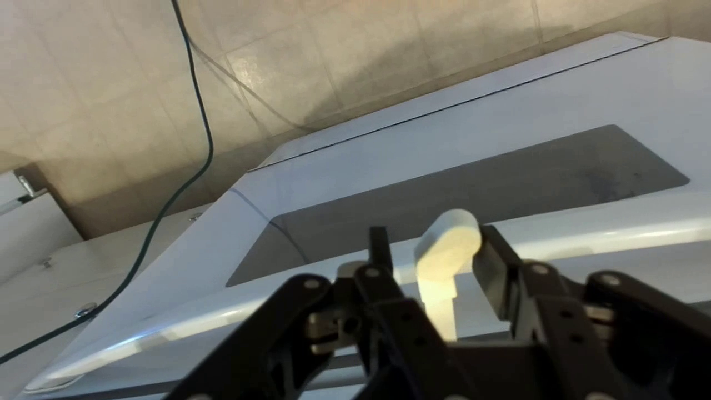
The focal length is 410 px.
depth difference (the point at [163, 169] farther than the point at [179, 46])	17.1 centimeters
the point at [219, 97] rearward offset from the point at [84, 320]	45.4 centimeters
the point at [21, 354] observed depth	58.9 centimeters
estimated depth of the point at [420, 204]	41.1 centimeters
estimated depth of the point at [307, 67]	99.5 centimeters
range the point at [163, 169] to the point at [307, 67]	54.6 centimeters
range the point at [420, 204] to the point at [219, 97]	83.3 centimeters
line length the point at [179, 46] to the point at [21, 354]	75.7 centimeters
